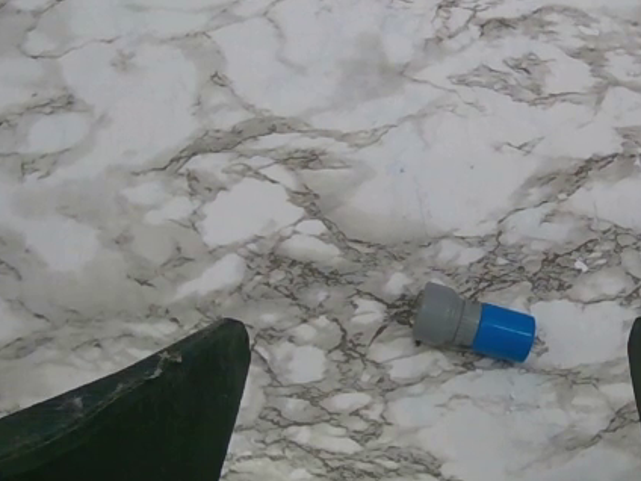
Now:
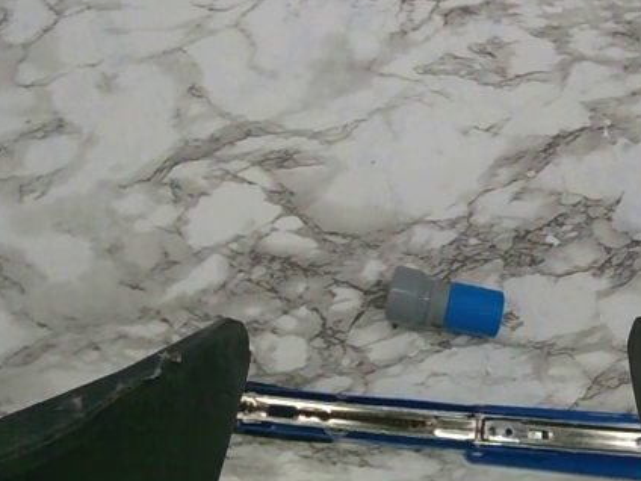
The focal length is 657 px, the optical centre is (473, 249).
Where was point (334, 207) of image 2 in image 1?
[360, 214]
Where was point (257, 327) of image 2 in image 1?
[273, 334]
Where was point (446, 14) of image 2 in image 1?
[483, 25]
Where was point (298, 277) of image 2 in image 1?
[319, 285]
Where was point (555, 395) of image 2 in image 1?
[578, 425]
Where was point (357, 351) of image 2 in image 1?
[378, 367]
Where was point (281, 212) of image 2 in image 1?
[304, 215]
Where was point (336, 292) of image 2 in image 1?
[358, 303]
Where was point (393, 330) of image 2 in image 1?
[416, 347]
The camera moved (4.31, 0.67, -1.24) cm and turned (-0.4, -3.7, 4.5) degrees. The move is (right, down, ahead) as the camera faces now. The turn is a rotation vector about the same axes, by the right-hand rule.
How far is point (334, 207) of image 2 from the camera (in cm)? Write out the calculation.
In image 1: (360, 214)
Lens distortion: small
Without the rotation = (360, 214) rotated by (0.4, 3.7, -4.5) degrees = (401, 217)
Disparity in x = 401 - 334 = 67 px
Pixels from centre = 401 - 473 = -72 px
Depth = (focal length * move right - pixels from centre * move ahead) / disparity = (657 * 4.31 - (-72) * (-1.24)) / 67 = (2831.67 - 89.28) / 67 = 2742.39 / 67 = 40.9 cm
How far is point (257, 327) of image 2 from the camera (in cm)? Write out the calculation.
In image 1: (273, 334)
Lens distortion: small
Without the rotation = (273, 334) rotated by (0.4, 3.7, -4.5) degrees = (326, 341)
Disparity in x = 326 - 257 = 69 px
Pixels from centre = 326 - 473 = -147 px
Depth = (focal length * move right - pixels from centre * move ahead) / disparity = (657 * 4.31 - (-147) * (-1.24)) / 69 = (2831.67 - 182.28) / 69 = 2649.39 / 69 = 38.4 cm
